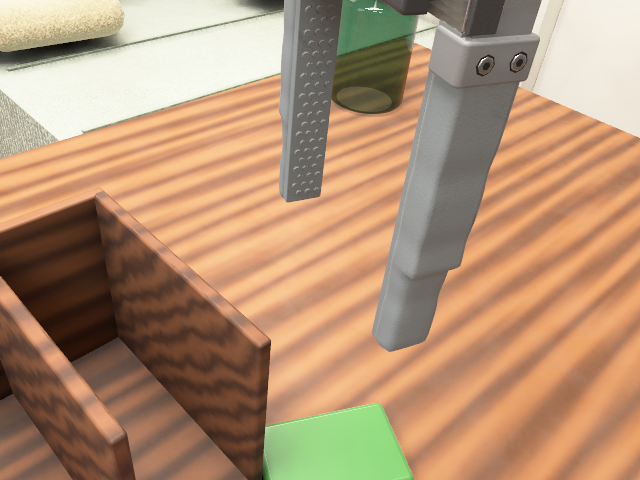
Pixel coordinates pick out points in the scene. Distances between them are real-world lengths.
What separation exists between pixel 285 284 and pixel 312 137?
264 mm

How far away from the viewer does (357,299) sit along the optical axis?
49.2cm

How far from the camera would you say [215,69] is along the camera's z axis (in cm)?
152.8

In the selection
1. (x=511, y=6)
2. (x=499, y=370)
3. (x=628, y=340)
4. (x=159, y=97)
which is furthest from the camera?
(x=159, y=97)

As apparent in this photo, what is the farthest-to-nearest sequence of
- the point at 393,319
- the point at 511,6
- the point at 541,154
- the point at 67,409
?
the point at 541,154
the point at 67,409
the point at 393,319
the point at 511,6

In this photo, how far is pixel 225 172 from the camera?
62.0 cm

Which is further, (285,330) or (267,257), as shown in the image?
(267,257)

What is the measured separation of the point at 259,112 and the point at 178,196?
0.657 ft

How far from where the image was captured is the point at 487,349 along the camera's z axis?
46.3cm

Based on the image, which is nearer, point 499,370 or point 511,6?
point 511,6

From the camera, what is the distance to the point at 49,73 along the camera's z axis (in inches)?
55.85

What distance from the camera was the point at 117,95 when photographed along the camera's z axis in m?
1.37

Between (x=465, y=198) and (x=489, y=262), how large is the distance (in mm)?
404

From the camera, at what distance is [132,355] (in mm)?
419

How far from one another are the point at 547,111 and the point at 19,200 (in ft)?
2.18

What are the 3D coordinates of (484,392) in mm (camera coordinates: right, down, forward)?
(119, 111, 430)

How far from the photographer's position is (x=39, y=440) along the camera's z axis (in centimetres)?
36.3

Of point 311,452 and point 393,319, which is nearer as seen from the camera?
point 393,319

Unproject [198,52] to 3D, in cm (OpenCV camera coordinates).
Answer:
(-32.8, -50.7, 160.1)

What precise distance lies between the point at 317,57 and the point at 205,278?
0.994 ft

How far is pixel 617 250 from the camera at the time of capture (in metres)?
0.58

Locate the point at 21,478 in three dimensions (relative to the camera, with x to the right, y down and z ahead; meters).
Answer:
(-0.173, 0.138, 0.343)

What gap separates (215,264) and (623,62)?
4.943 ft
